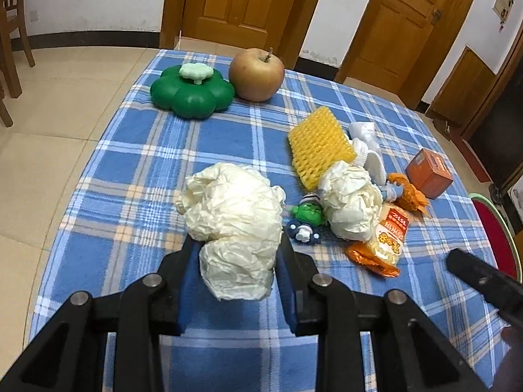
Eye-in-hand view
Prompt: What's the camera depth reading for the crumpled paper wad @ (234,225)?
Options: 10.4cm | 5.4cm | 19.9cm
Response: 10.4cm

Prompt: Does the crumpled paper wad @ (234,225) surpass 3cm in width?
Options: Yes | No
Response: Yes

